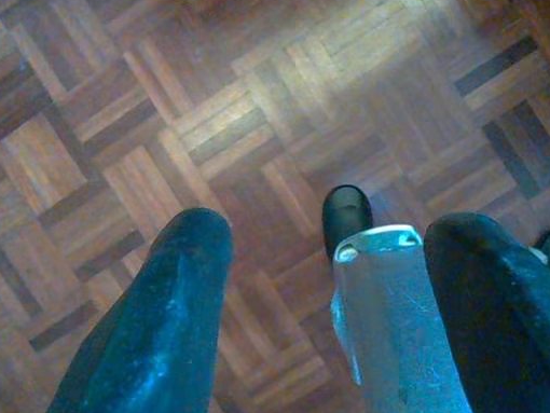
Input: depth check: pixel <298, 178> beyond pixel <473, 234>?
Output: Yep.
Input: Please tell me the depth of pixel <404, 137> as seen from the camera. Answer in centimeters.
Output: 62.7 centimeters.
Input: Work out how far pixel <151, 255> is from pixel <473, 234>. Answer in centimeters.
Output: 6.1 centimeters.
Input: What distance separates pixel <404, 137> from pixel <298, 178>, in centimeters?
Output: 16.7 centimeters.
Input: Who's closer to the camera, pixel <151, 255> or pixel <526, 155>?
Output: Pixel <151, 255>.
